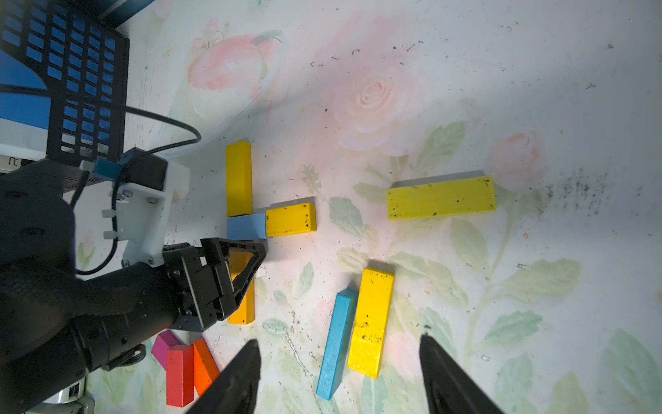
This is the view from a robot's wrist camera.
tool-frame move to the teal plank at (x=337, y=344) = 3 millimeters to the right / 114 millimeters down / 82 millimeters forward.
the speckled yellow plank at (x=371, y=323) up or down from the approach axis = Down.
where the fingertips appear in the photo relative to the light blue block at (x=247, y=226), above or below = Below.
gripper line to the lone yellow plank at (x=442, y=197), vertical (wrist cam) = 6 millimeters up.
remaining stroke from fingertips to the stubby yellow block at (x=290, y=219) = 168 millimeters.
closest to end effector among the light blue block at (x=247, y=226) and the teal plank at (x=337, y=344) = The teal plank.
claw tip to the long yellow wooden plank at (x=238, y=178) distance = 252 millimeters.
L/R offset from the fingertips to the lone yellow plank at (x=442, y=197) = 97 millimeters to the right.
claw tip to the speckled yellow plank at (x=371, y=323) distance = 138 millimeters.
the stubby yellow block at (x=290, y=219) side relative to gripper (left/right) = Left.
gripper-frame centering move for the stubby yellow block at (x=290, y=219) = 49 millimeters to the left / 36 millimeters down.
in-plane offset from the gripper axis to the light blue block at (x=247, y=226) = 105 millimeters to the left / 53 millimeters down.
